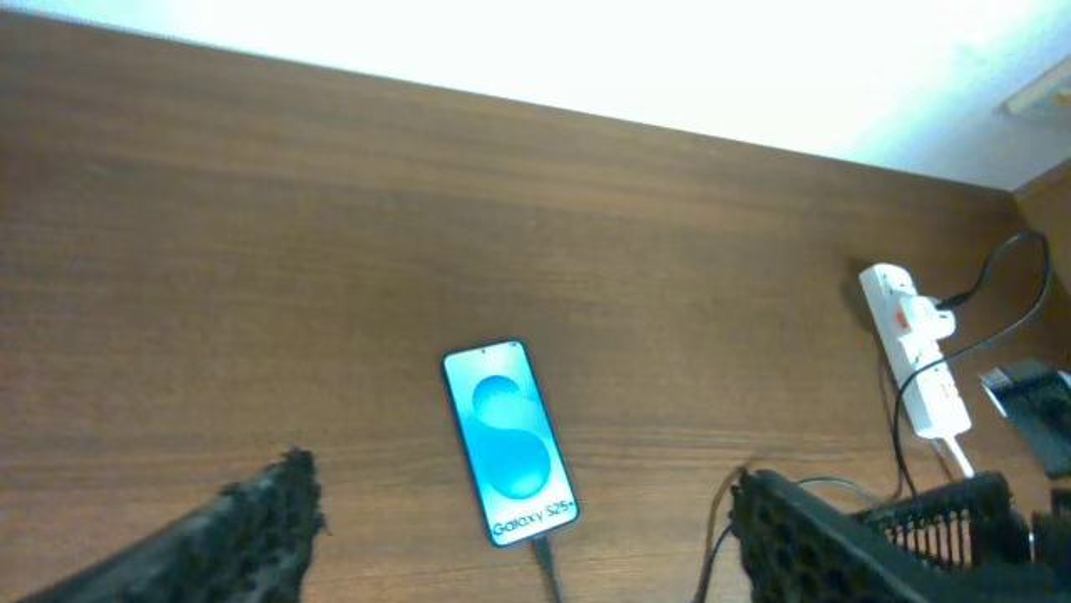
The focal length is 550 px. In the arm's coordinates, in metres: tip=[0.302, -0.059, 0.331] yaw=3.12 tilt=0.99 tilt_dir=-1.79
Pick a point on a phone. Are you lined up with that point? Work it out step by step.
Phone: pixel (522, 483)
Going straight down, the gripper lands at: (392, 572)
Gap right in the picture ≈ 0.093 m
Gap up in the picture ≈ 0.066 m
Picture right, in the arm's axes = (cos(yaw), sin(yaw)) = (cos(3.12), sin(3.12)) = (-1.000, 0.022)
Picture up, in the arm's axes = (-sin(yaw), cos(yaw)) = (-0.022, -1.000)
Move = gap right × picture right + gap up × picture up = 0.093 × (-1.000, 0.022) + 0.066 × (-0.022, -1.000) = (-0.094, -0.064) m
Goal = tip + move = (0.302, -0.059) + (-0.094, -0.064) = (0.208, -0.123) m
Length of the move = √((-0.094)² + (-0.064)²) = 0.114 m
Lined up (within 0.02 m)? 0.114 ≥ 0.02, so no
